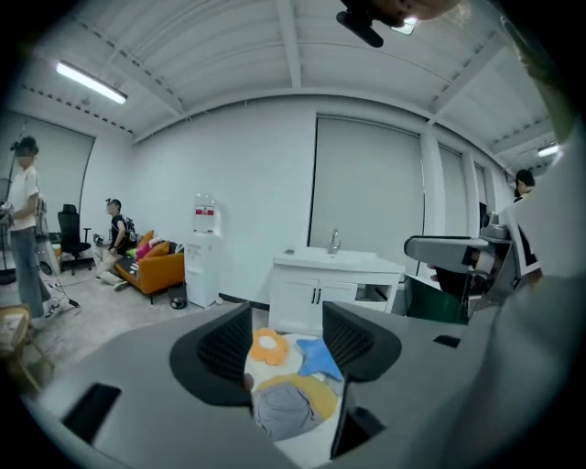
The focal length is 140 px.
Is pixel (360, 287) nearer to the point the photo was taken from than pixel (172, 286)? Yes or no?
yes

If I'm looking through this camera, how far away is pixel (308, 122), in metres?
approximately 1.38 meters

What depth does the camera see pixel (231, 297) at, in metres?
approximately 1.58 meters

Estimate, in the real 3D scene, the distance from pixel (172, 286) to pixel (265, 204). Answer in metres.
approximately 1.58 meters

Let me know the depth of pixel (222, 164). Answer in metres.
approximately 1.53 meters

